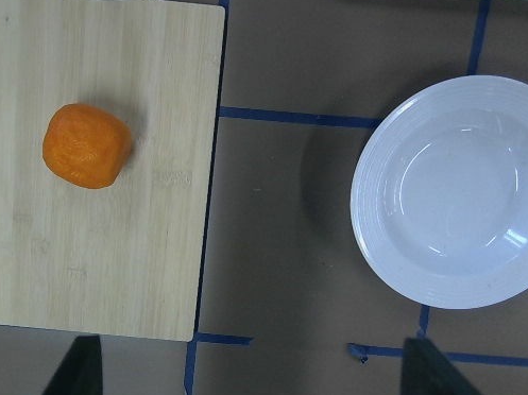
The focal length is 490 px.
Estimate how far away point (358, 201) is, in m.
0.46
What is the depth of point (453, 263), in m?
0.49
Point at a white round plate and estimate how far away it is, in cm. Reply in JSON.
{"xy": [445, 196], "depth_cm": 48.8}
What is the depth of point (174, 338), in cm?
51.8
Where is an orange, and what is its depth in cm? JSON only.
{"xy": [86, 141], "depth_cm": 41.1}
